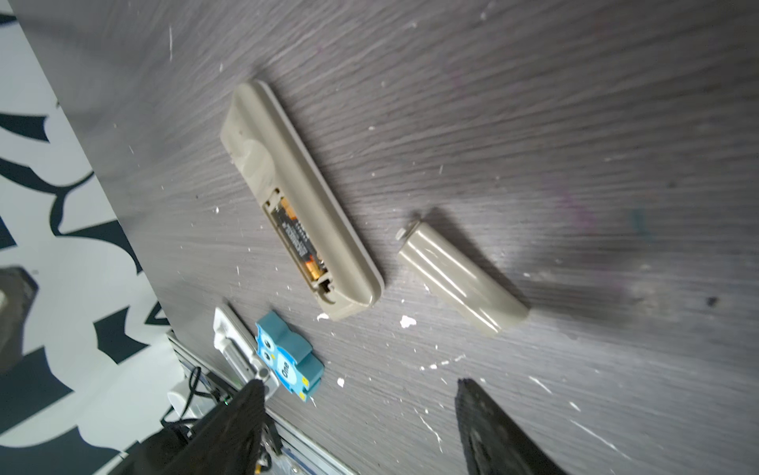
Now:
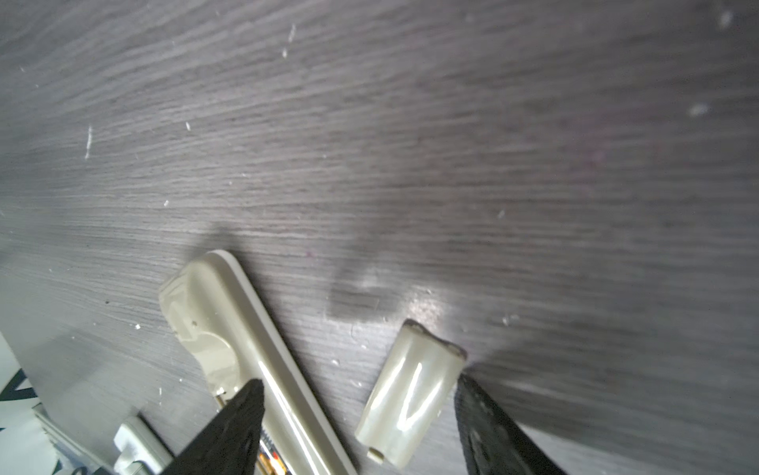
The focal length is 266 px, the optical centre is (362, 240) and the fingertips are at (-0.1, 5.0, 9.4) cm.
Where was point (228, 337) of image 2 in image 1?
[264, 141]
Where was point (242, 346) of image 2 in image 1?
[275, 149]
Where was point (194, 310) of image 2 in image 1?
[239, 121]
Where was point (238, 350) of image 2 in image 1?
[273, 153]
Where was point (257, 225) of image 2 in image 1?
[281, 44]
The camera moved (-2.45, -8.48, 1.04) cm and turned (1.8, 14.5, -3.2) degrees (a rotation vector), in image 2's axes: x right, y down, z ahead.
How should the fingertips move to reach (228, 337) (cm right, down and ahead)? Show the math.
Match in image 1: (264, 141)
Lens distortion: small
Corrected for the turn = (264, 141) rotated by (-1.8, -14.5, 3.2) degrees = (186, 130)
Disparity in y = 130 - 337 = -207 px
Pixels from centre = 130 - 240 = -110 px
Depth = (focal length · move down - pixels from centre · move ahead) / disparity = (266 · (-8.48) - (-110) · 1.04) / (-207) = (-2255.68 - (-114.4)) / (-207) = -2141.28 / (-207) = 10.3 cm
Right of the camera ≈ -5.2 cm
Down from the camera ≈ 3.5 cm
Offset = (right, down, depth) - fingertips = (-5.2, 3.5, 10.3) - (-0.1, 5.0, 9.4) = (-5.1, -1.5, 0.9) cm
Between the fingers? no
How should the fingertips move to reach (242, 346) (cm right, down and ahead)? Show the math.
Match in image 1: (275, 149)
Lens distortion: small
Corrected for the turn = (275, 149) rotated by (-1.8, -14.5, 3.2) degrees = (199, 140)
Disparity in y = 140 - 346 = -206 px
Pixels from centre = 140 - 240 = -100 px
Depth = (focal length · move down - pixels from centre · move ahead) / disparity = (266 · (-8.48) - (-100) · 1.04) / (-206) = (-2255.68 - (-104)) / (-206) = -2151.68 / (-206) = 10.4 cm
Right of the camera ≈ -4.7 cm
Down from the camera ≈ 3.9 cm
Offset = (right, down, depth) - fingertips = (-4.7, 3.9, 10.4) - (-0.1, 5.0, 9.4) = (-4.6, -1.1, 1.0) cm
Between the fingers? no
